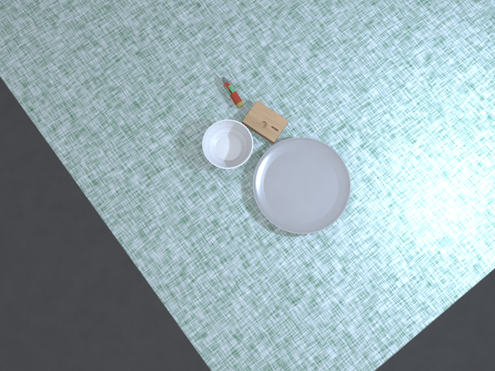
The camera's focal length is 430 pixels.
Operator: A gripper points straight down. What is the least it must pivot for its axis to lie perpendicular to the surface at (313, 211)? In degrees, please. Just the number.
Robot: 0
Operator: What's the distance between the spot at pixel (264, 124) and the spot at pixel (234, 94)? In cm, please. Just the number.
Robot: 9
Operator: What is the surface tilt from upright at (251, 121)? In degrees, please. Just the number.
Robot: 90
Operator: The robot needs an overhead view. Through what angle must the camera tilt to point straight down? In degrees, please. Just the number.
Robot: 10
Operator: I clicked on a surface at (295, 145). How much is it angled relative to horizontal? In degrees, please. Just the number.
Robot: 21
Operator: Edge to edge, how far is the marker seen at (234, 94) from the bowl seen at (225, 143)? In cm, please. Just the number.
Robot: 4
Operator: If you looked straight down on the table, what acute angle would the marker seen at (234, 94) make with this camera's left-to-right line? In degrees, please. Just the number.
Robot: 59
